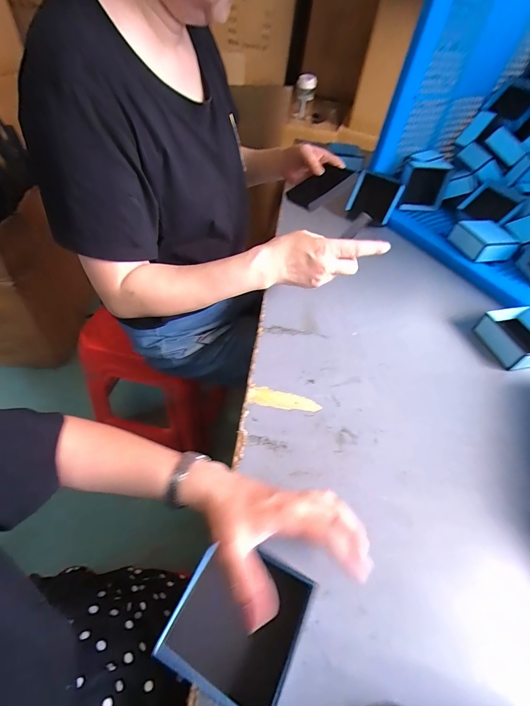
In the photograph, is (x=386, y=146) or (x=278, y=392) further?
(x=386, y=146)

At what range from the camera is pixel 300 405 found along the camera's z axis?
0.46 metres

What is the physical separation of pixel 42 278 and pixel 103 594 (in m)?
1.02

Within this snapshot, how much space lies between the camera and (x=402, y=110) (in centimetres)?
71.8

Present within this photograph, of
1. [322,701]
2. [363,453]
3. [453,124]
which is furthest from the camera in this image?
[453,124]

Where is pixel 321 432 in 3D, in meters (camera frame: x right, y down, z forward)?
(0.074, 0.104, 0.435)

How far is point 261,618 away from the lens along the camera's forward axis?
0.784 ft

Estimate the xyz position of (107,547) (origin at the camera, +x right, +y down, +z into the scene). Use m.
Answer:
(-0.271, 0.334, 0.572)

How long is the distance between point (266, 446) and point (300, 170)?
0.49m

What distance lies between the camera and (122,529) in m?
0.59

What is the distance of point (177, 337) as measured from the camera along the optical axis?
2.114 ft

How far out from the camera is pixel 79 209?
15.86 inches

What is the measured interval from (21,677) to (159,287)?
13.76 inches

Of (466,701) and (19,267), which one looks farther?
(19,267)

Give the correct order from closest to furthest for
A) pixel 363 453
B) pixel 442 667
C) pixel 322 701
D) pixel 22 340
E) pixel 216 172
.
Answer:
pixel 322 701 → pixel 442 667 → pixel 363 453 → pixel 216 172 → pixel 22 340

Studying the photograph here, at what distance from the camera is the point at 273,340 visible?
1.737ft

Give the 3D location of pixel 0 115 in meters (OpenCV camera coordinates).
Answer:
(-0.852, -0.765, 1.072)

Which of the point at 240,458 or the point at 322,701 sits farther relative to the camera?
the point at 240,458

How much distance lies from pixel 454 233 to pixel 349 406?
54.8cm

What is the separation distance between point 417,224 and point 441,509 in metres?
0.66

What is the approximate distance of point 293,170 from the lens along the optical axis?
614 mm

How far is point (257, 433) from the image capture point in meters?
0.42

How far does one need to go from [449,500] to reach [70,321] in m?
1.22
